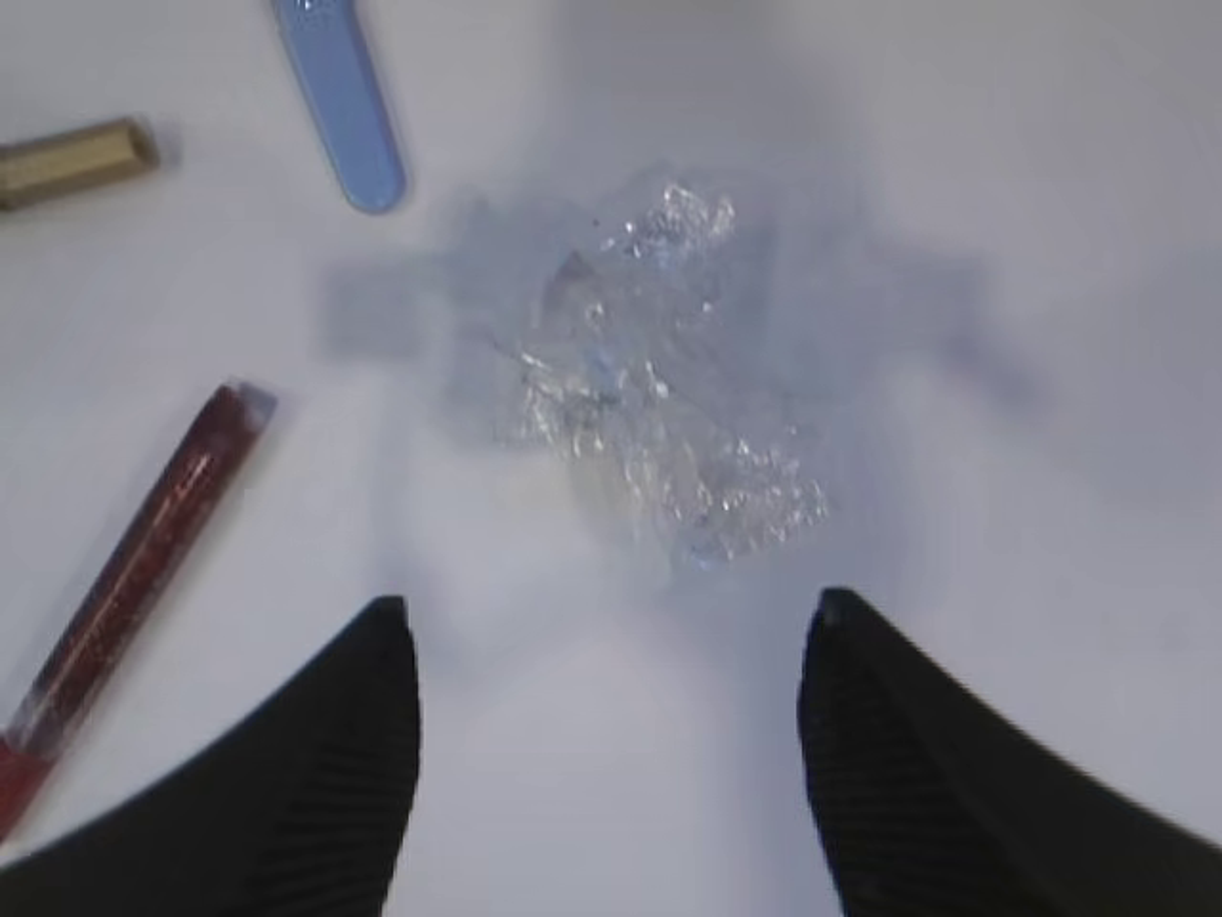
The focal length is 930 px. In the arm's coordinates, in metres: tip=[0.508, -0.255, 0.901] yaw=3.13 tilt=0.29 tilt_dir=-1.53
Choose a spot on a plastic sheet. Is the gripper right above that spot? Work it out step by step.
Plastic sheet: at (642, 402)
Going straight down, the gripper lands at: (604, 460)
Error right in the image ~ 0.010 m
Error up in the image ~ 0.014 m
Image right, in the arm's axes = (cos(yaw), sin(yaw)) = (cos(3.13), sin(3.13)) = (-1.000, 0.012)
Image up, in the arm's axes = (-sin(yaw), cos(yaw)) = (-0.012, -1.000)
Move = error right * image right + error up * image up = 0.010 * (-1.000, 0.012) + 0.014 * (-0.012, -1.000) = (-0.010, -0.014) m
Target = tip + move = (0.508, -0.255) + (-0.010, -0.014) = (0.498, -0.269) m
Length of the move = sqrt((-0.010)**2 + (-0.014)**2) = 0.017 m
Lined up (within 0.02 m)? 0.017 < 0.02, so yes
